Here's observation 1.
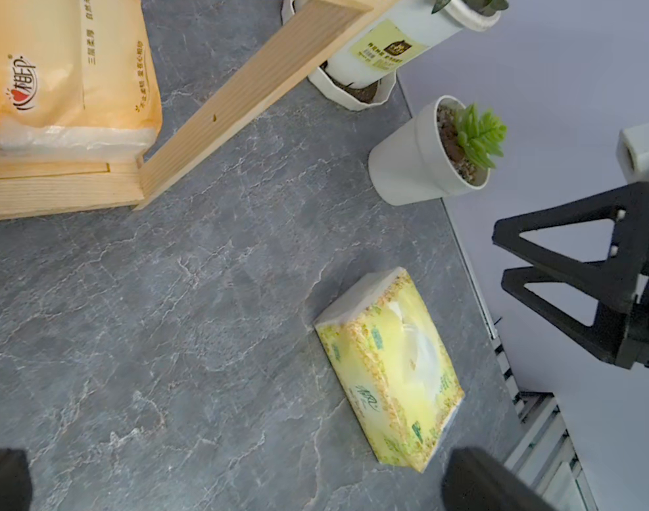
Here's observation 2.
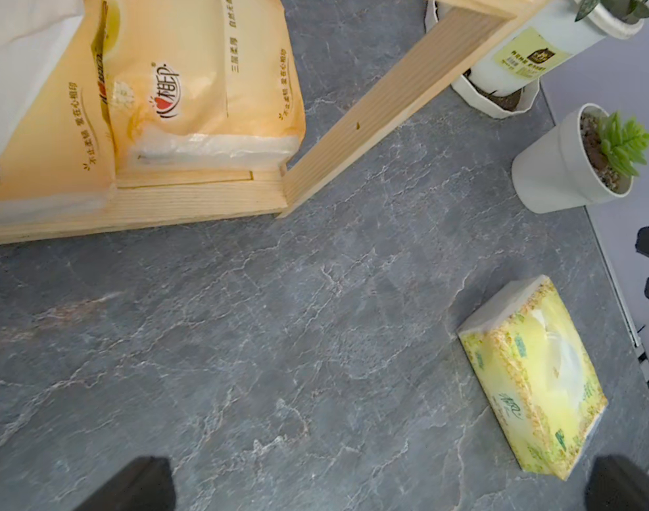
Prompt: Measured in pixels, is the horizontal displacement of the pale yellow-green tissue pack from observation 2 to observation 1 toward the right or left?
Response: left

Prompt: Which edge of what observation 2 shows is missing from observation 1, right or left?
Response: left

